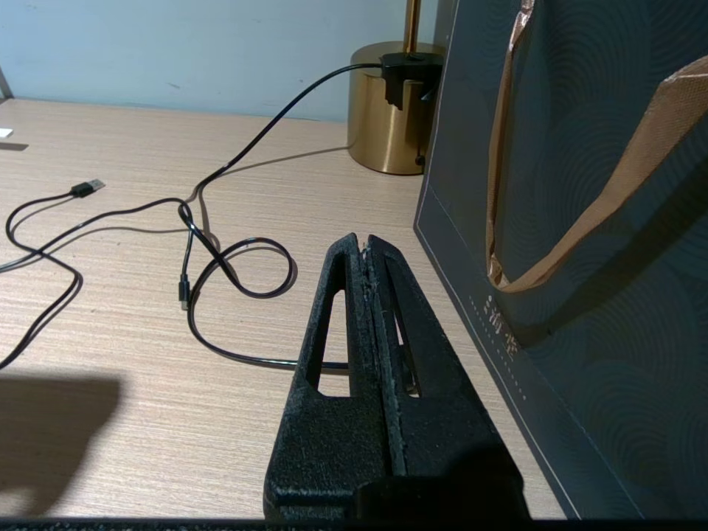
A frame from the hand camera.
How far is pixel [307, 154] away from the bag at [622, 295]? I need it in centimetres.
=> Around 40.1 centimetres.
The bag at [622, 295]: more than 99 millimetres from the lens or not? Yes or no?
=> Yes
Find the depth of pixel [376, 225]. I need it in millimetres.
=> Close to 461 millimetres.
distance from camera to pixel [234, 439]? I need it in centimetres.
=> It's roughly 29.0 centimetres from the lens.
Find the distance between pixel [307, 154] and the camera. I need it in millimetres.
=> The camera is 550 millimetres from pixel [307, 154].
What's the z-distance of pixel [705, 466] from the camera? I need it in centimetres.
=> 18.8 centimetres, roughly.
